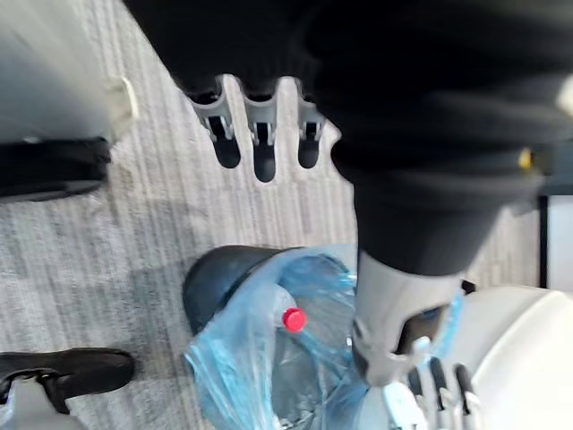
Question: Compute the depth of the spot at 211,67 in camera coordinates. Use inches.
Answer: 2.8

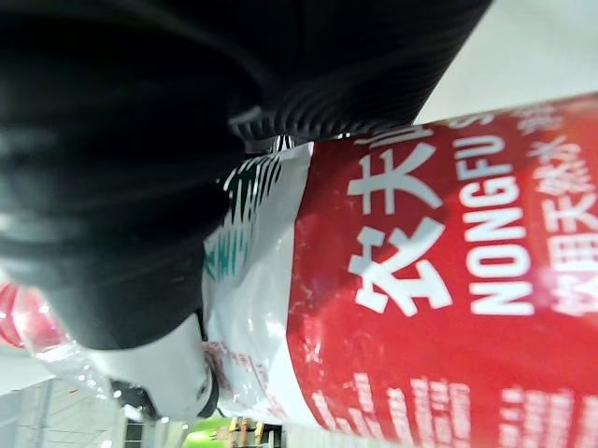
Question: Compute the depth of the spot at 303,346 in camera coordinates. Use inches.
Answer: 2.6

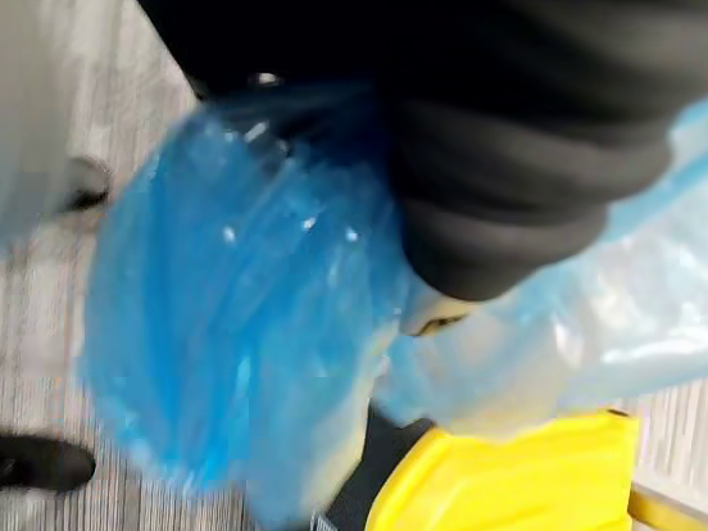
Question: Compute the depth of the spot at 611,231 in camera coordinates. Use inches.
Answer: 4.5

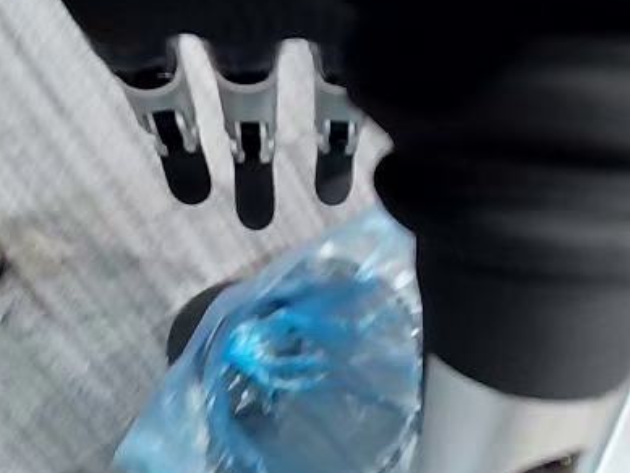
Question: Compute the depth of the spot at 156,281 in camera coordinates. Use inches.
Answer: 22.7

